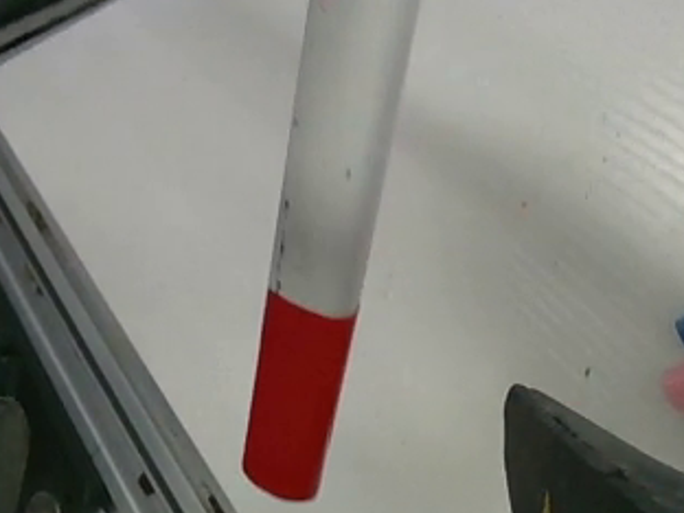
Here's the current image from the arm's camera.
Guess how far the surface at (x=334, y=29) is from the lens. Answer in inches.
3.8
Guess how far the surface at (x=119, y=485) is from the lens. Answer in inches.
14.7
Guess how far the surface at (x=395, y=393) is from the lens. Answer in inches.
11.7
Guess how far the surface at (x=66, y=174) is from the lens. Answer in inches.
18.4
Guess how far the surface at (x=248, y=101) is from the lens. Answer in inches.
15.0
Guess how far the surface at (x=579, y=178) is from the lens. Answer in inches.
10.8
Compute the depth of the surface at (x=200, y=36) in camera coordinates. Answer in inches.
16.4
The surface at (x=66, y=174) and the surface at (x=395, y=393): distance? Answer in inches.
10.1
